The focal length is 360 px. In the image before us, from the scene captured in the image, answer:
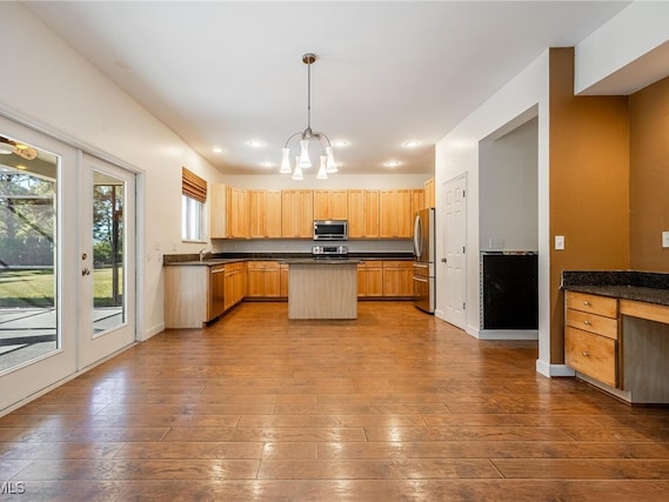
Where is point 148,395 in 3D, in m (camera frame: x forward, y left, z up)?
(2.56, 1.36, -1.05)

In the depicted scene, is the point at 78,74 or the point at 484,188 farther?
the point at 484,188

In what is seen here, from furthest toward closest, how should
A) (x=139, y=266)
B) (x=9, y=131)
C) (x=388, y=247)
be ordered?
(x=388, y=247), (x=139, y=266), (x=9, y=131)

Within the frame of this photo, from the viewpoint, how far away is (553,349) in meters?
3.06

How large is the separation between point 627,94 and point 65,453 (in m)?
4.65

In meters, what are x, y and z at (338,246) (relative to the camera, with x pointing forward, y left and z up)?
(7.78, -0.06, 0.10)

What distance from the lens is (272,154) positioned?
625 cm

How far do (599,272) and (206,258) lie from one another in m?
5.78

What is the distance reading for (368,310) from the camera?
20.7 feet

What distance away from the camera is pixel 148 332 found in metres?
4.27

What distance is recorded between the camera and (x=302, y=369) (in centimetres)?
316

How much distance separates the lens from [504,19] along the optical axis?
8.76 feet

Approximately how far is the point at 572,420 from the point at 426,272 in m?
3.75

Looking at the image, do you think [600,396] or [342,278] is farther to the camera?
[342,278]

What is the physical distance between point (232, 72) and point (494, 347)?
12.8ft

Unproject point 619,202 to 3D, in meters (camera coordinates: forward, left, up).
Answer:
(3.08, -2.35, 0.40)

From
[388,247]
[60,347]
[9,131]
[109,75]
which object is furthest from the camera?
[388,247]

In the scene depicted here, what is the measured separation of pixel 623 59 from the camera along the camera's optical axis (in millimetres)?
2591

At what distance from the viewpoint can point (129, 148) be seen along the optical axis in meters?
3.77

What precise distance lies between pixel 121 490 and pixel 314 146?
17.4ft

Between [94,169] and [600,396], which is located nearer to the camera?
[600,396]

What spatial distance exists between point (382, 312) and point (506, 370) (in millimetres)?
3047

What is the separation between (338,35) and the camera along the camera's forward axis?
9.23ft
